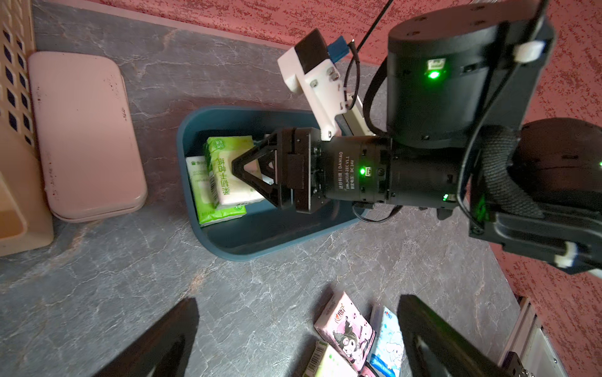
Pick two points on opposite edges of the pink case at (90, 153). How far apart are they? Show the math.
Physical size ≈ 16.5 cm
Edge pixels: (76, 53), (100, 218)
Apparent size = √((100 - 76)² + (218 - 53)²) = 167 px
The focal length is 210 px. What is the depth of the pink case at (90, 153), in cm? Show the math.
Depth = focal length · physical size / apparent size = 210 · 16.5 / 167 = 20.7 cm
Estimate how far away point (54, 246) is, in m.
0.188
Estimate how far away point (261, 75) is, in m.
0.380
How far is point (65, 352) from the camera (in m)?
0.172
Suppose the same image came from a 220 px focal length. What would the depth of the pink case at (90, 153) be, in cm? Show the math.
Depth = focal length · physical size / apparent size = 220 · 16.5 / 167 = 21.7 cm
